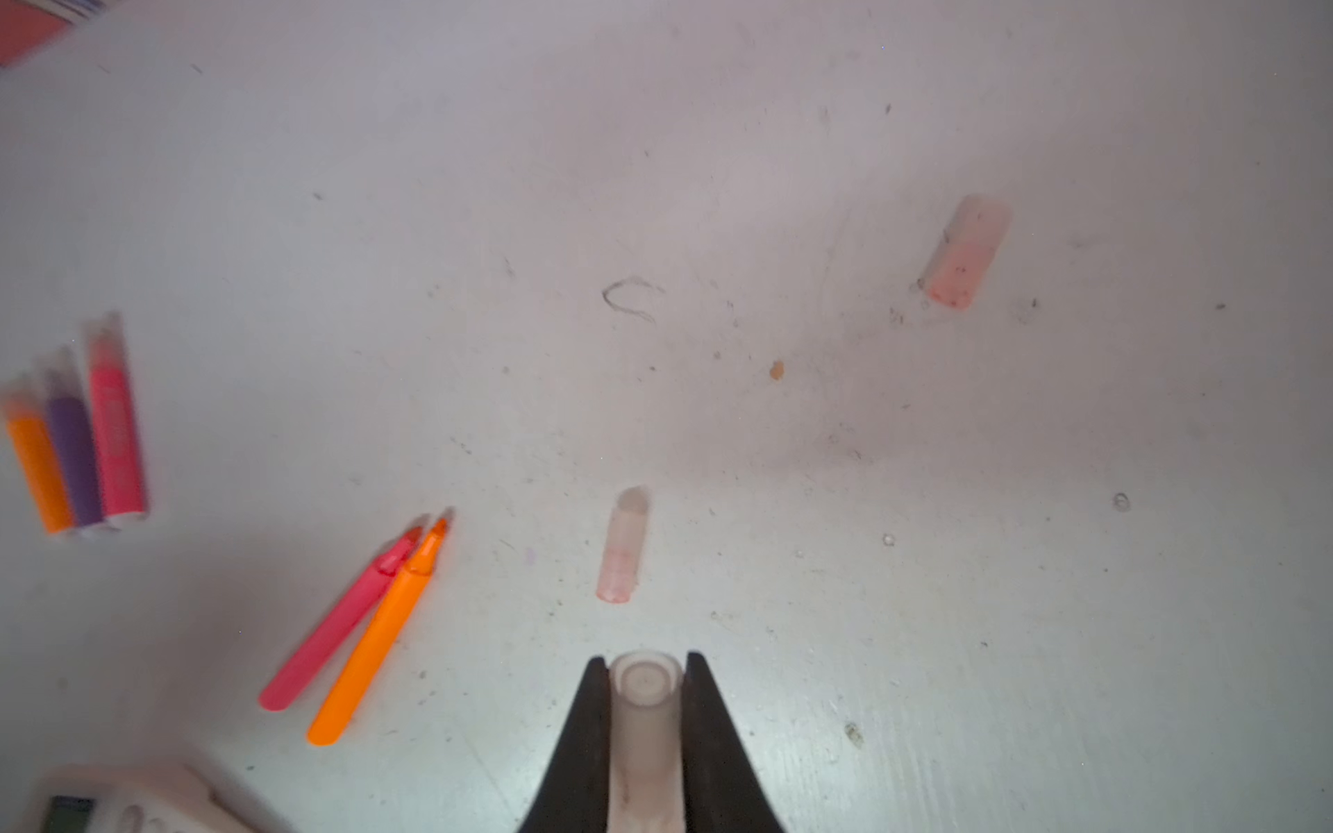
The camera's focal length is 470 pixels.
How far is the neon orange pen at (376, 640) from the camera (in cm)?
21.9
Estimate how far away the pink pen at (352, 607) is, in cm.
23.2
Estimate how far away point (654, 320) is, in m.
0.22
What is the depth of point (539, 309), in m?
0.24
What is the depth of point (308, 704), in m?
0.25
